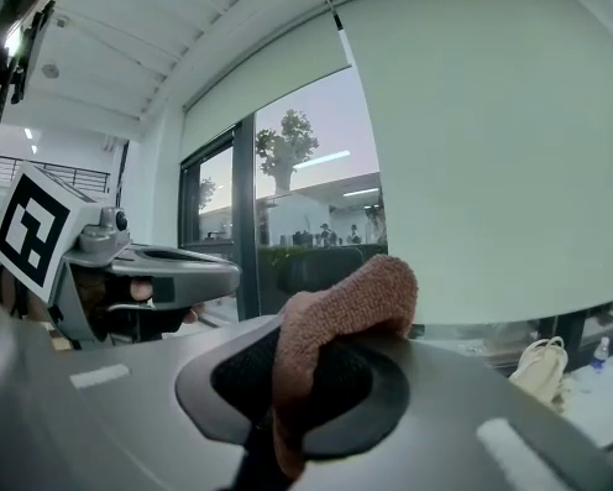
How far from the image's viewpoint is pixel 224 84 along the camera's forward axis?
1.166 metres

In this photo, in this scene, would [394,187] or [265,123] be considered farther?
[265,123]

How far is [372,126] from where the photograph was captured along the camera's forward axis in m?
0.663

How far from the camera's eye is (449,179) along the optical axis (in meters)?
0.530

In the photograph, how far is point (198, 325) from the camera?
1434 mm

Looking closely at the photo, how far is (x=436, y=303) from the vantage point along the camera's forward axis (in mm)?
575

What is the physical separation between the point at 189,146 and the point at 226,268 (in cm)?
188.8

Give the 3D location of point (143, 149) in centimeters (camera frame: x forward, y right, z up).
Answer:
(168.2, -202.1, 113.9)

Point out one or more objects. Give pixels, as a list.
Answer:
- cloth (344, 307)

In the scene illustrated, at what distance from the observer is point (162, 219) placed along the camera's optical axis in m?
1.499

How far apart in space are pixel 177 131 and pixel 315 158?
68.04 inches

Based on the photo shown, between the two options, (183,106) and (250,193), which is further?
(183,106)

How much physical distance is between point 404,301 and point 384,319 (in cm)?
1.2

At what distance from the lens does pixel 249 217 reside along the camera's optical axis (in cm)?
118.9

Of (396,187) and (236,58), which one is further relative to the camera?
(236,58)

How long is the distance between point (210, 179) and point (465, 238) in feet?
5.583

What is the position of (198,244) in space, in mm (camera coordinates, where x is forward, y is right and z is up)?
(1472, -923, -3)

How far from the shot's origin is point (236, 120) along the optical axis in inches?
42.29
